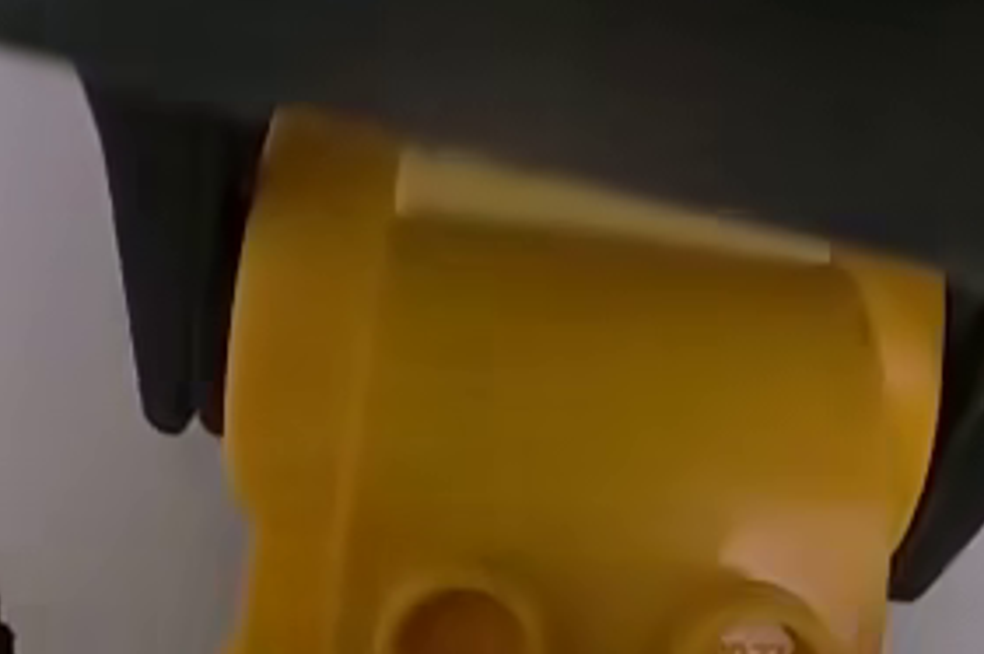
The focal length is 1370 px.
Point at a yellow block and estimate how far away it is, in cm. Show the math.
Pixel: (583, 480)
Edge pixels: (251, 557), (882, 616)
Size in pixels = sqrt((882 - 251)^2 + (616 - 557)^2) = 634 px
Physical size ≈ 4.0 cm
Distance from the camera = focal length * physical size / size in pixels = 1370 * 4.0 / 634 = 8.6 cm
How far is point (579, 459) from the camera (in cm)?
8.5
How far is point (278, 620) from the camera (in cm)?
8.7
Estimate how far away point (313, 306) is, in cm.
9.4
